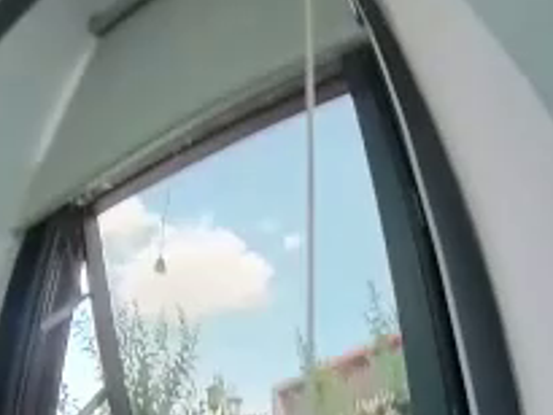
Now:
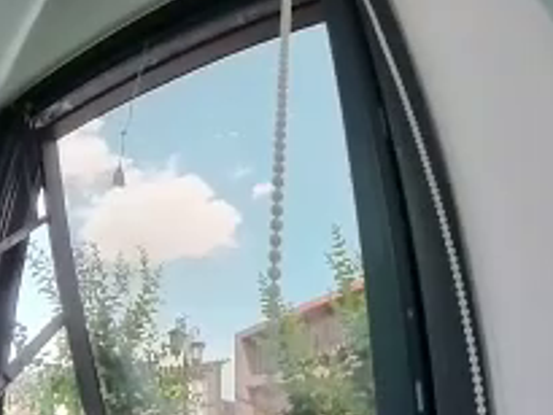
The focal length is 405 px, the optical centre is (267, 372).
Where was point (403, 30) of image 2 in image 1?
[432, 109]
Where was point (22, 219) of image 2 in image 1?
[66, 296]
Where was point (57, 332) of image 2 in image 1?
[100, 404]
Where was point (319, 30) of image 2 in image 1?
[344, 102]
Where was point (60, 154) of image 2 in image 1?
[100, 225]
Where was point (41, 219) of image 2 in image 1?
[84, 295]
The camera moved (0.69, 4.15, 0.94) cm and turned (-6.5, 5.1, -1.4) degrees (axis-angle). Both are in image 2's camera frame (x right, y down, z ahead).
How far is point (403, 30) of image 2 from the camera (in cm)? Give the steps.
Same point in image 1: (432, 109)
Lens distortion: too large to triangulate
Depth ≈ 33.1 cm
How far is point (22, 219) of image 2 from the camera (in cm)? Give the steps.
Same point in image 1: (66, 296)
Lens distortion: too large to triangulate
Depth ≈ 71.5 cm
